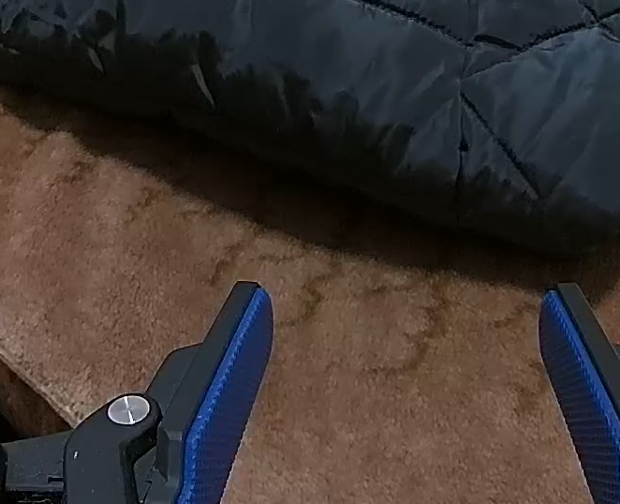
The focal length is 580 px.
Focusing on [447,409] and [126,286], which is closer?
[447,409]

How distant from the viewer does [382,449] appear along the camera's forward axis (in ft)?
0.787

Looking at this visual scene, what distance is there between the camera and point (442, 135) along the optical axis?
0.807 feet

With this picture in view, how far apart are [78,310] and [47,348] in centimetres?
2.8

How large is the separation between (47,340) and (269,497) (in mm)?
144

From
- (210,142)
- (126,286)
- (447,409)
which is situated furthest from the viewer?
(210,142)

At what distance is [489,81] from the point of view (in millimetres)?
246

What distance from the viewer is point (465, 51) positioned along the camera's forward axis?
0.828 ft

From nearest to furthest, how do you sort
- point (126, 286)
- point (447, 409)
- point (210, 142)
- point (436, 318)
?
point (447, 409) → point (436, 318) → point (126, 286) → point (210, 142)

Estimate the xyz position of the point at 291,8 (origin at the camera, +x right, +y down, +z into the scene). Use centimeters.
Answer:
(-1.1, -11.6, 26.1)

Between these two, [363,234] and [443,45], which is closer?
[443,45]

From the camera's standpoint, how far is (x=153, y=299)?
29.4 centimetres

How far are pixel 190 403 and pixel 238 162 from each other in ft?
0.867

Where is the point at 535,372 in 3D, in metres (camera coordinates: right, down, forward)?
(0.098, 0.057, 0.242)

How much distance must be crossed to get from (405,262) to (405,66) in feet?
0.324

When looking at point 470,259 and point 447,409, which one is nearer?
point 447,409

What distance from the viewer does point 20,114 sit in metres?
0.388

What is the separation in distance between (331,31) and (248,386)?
0.198 m

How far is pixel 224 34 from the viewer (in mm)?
269

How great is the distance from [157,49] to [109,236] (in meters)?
0.109

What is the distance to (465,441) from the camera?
0.768 feet

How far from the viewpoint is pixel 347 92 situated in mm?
253

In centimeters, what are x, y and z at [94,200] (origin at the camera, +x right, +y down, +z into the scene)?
(-13.3, -2.7, 33.6)
